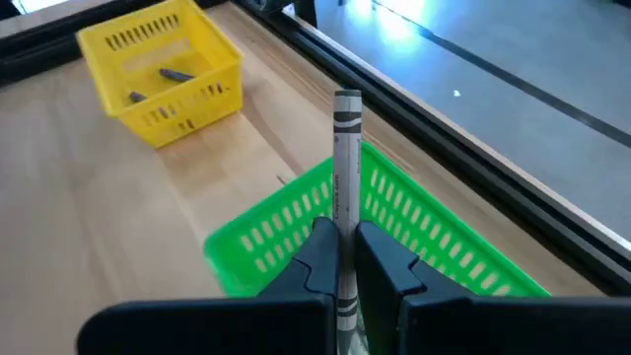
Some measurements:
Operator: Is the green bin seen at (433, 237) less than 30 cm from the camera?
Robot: yes
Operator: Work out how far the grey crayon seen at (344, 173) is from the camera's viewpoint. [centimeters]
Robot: The grey crayon seen at (344, 173) sits about 10.0 cm away.
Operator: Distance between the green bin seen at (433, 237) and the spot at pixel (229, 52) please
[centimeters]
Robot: About 22.7 cm.
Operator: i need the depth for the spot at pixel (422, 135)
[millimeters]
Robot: 263 mm.
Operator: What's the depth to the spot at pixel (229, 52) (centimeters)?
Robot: About 28.1 cm.
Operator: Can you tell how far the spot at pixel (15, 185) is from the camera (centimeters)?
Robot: Around 27.4 cm.
